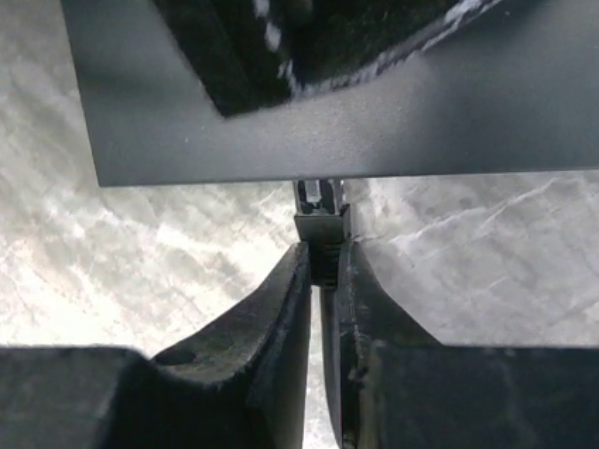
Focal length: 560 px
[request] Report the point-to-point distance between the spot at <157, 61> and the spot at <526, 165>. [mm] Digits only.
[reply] 86
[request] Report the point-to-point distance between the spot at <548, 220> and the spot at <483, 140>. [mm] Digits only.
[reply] 35
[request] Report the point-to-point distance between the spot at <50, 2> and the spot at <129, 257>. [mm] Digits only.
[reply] 81
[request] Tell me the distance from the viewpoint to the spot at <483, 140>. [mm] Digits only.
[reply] 121
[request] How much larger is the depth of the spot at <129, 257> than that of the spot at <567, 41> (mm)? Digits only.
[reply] 76
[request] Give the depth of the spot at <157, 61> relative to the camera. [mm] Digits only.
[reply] 124
